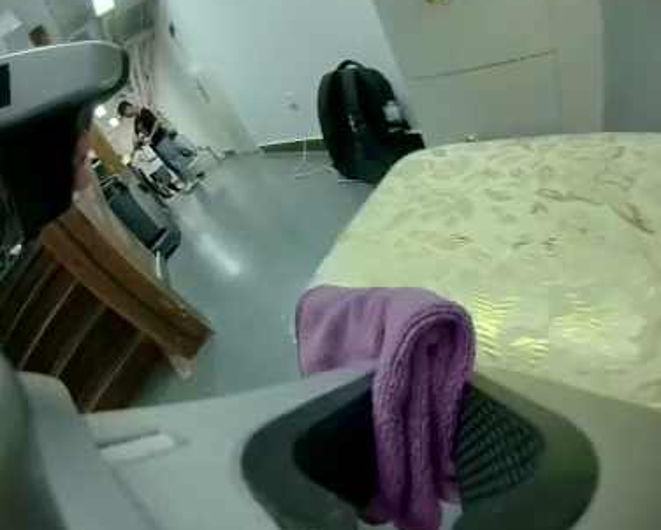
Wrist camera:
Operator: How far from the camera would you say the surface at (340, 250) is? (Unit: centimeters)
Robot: 22.7 centimeters
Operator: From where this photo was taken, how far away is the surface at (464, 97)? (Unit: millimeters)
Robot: 298 millimeters
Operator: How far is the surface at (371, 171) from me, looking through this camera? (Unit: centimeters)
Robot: 110.1 centimeters
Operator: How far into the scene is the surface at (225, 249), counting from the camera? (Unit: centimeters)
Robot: 154.7 centimeters
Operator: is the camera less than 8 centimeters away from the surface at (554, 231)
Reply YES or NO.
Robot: NO
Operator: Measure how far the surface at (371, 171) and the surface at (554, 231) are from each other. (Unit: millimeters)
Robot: 1057 millimeters
